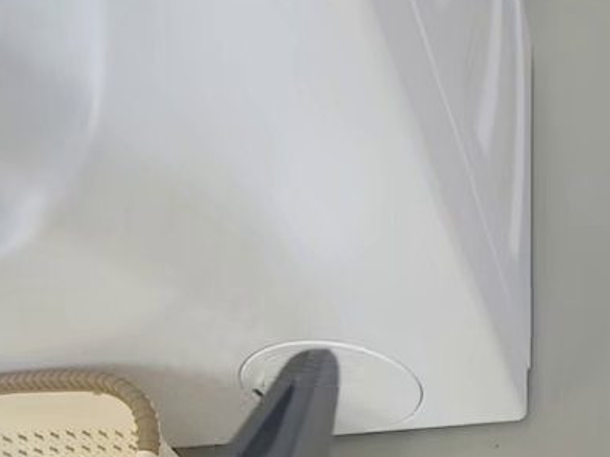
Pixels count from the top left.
nearer to lens (the point at (458, 237) / the point at (269, 347)) = The point at (458, 237).
nearer to lens (the point at (518, 109) / the point at (268, 58)) = The point at (268, 58).
nearer to lens (the point at (560, 314) / the point at (47, 128)) = The point at (47, 128).
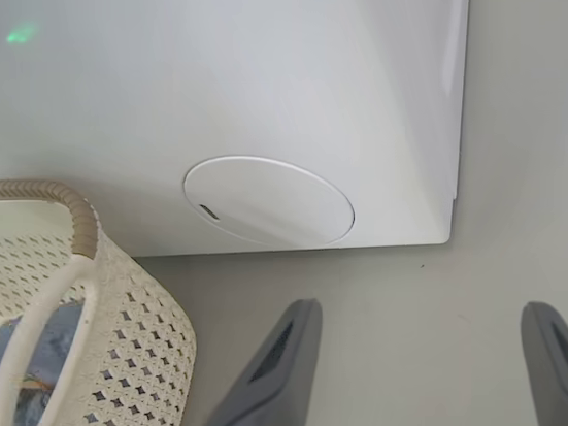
nearer to lens (the basket at (137, 358) / the white washing machine at (209, 15)) = The white washing machine.
nearer to lens (the point at (282, 91) / the round white cover at (267, 200)) = The point at (282, 91).
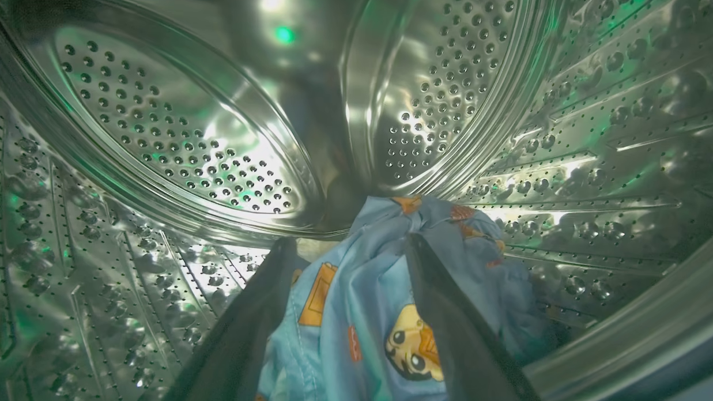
nearer to lens (the point at (634, 40) / the point at (428, 70)) = The point at (634, 40).
nearer to lens (the point at (538, 16) / the point at (467, 151)) = The point at (538, 16).
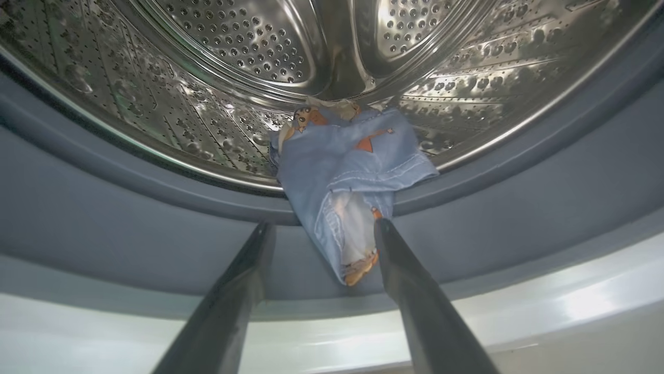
nearer to lens (the point at (501, 345) / the point at (361, 55)) = The point at (501, 345).
nearer to lens (the point at (554, 50) / the point at (600, 170)) = The point at (600, 170).
